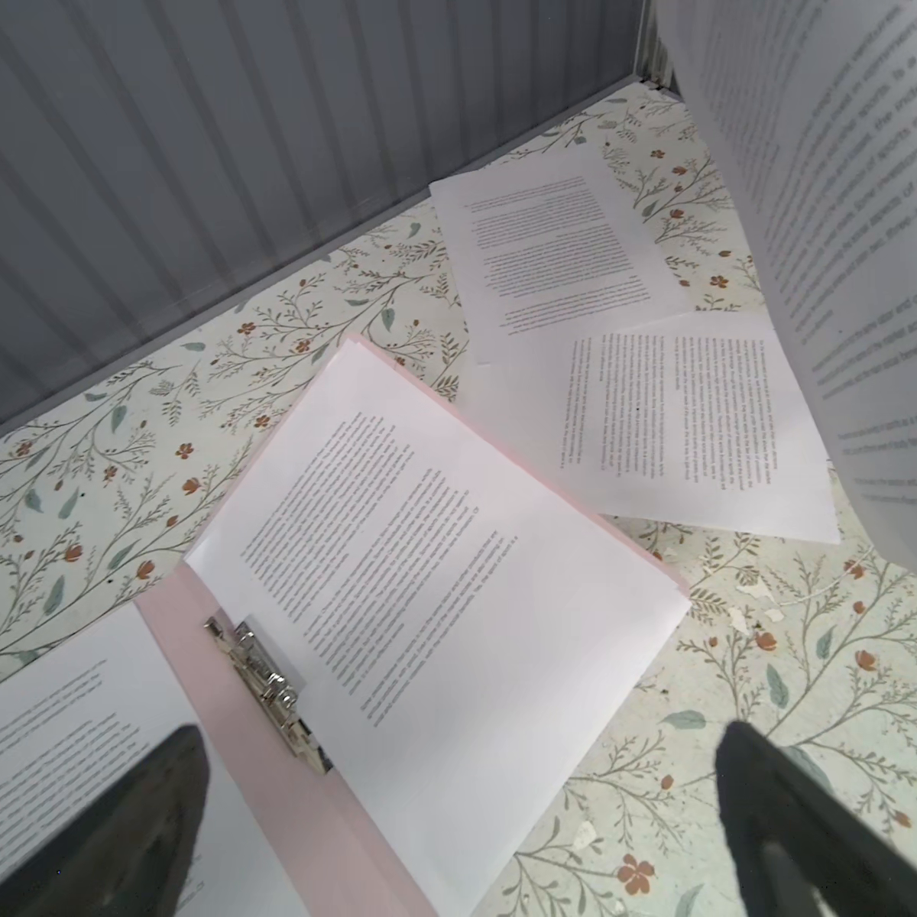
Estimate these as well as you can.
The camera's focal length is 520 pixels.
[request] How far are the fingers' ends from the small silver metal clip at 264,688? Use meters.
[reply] It's 0.309 m.
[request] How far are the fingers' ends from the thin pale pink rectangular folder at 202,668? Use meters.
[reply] It's 0.342 m.
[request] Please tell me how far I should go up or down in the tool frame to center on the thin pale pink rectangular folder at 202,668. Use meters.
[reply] Move the gripper 0.203 m down.
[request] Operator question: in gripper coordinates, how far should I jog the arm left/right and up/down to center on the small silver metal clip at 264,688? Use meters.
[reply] It's 0.131 m left and 0.204 m down.
